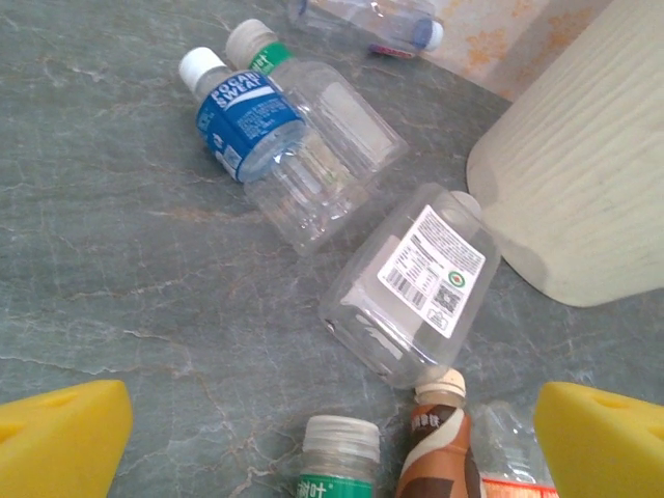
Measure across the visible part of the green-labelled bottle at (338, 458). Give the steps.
Real size ~ 4.0 cm
Edges: (300, 454), (379, 463)
Size in pixels = sqrt((379 - 300)**2 + (463 - 454)**2) = 80 px
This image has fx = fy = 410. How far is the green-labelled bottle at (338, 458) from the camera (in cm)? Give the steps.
Distance = focal length * real size / size in pixels = 410 * 4.0 / 80 = 20.5 cm
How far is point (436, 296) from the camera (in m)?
0.266
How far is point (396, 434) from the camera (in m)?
0.267
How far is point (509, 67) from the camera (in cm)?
53.4
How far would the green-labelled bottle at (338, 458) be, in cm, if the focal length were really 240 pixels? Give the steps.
Distance = focal length * real size / size in pixels = 240 * 4.0 / 80 = 12.0 cm
